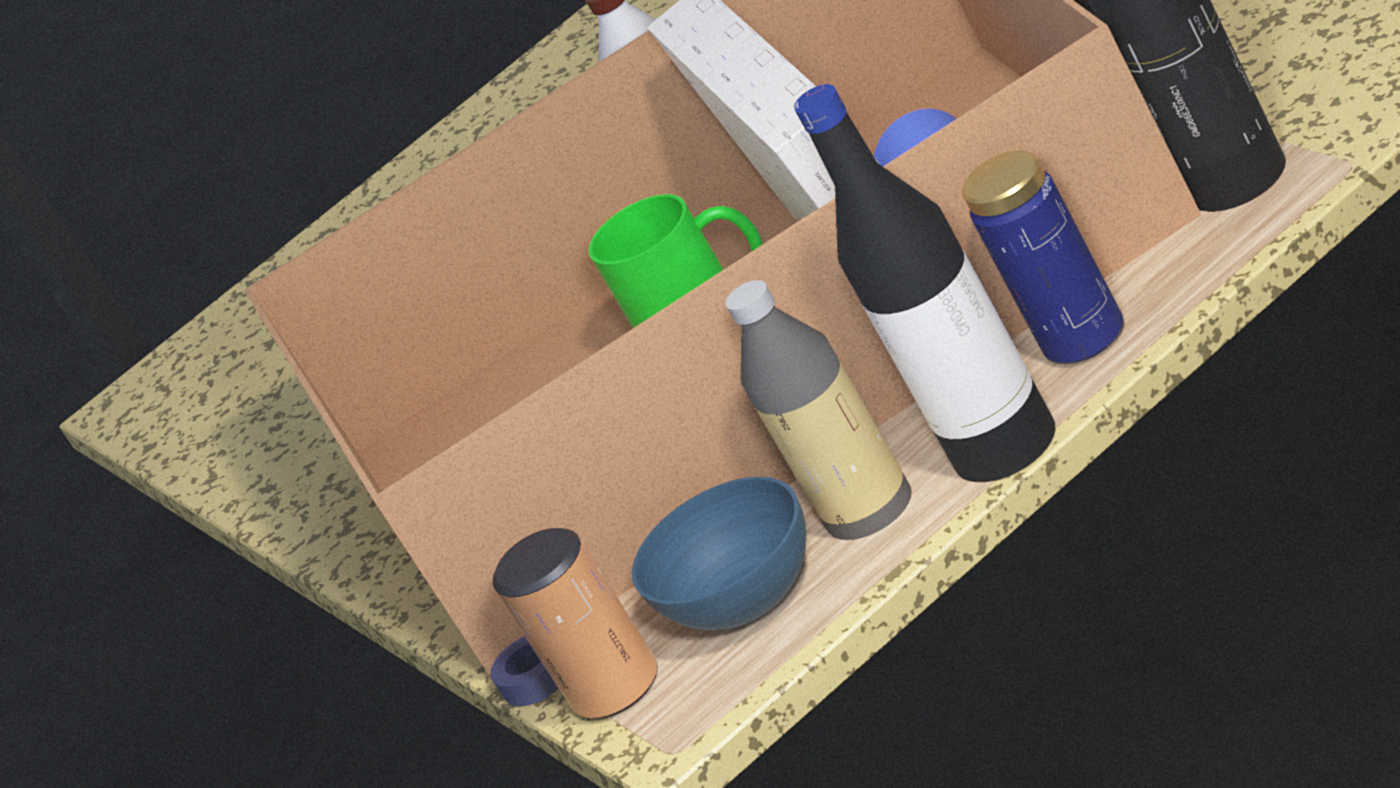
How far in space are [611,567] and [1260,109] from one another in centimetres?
55.9

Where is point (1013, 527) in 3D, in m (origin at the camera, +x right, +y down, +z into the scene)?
(0.211, 0.090, 2.670)

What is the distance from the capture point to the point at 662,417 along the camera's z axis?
8.978 feet

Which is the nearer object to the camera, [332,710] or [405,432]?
[405,432]

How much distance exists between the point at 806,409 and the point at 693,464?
148mm

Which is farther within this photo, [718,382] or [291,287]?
[291,287]

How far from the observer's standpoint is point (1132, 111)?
2.764 m

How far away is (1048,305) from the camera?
2707mm

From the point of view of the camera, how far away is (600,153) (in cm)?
308.4

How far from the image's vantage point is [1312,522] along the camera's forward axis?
3.808m

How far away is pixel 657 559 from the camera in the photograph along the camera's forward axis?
2719 mm

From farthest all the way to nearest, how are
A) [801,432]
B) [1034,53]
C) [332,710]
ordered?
[332,710]
[1034,53]
[801,432]

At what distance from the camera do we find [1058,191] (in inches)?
106.05

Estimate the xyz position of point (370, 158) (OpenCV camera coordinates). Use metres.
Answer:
(-0.451, -0.322, 5.428)

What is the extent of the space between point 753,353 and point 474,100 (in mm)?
954

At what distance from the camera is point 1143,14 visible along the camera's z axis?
2.718 metres

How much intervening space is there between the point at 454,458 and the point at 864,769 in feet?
4.016

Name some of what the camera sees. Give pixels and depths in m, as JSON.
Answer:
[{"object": "can", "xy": [575, 623], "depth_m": 2.622}]
